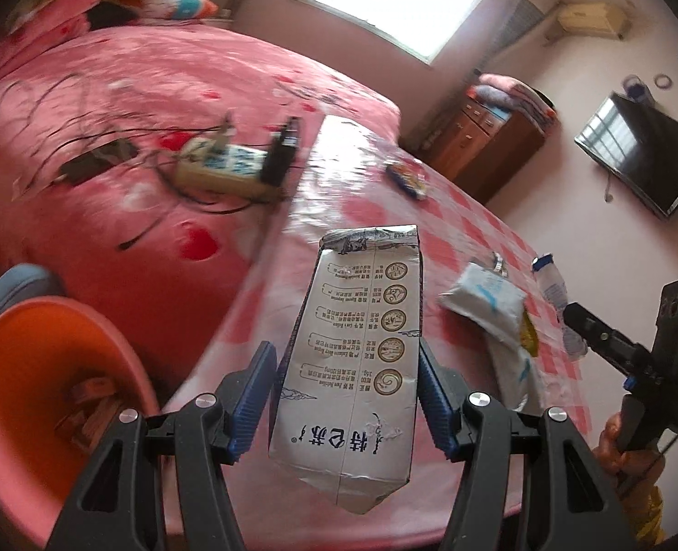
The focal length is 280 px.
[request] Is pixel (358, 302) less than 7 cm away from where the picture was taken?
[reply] No.
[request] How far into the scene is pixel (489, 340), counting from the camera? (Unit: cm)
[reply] Roughly 23.4 cm from the viewpoint.
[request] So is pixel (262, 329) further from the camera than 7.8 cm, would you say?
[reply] Yes.
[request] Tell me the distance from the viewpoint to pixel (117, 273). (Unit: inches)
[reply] Pixel (117, 273) sits about 9.0 in away.
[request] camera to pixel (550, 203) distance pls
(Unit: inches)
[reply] About 43.3 in from the camera.
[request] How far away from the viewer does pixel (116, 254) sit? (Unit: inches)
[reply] I'd say 9.0 in.
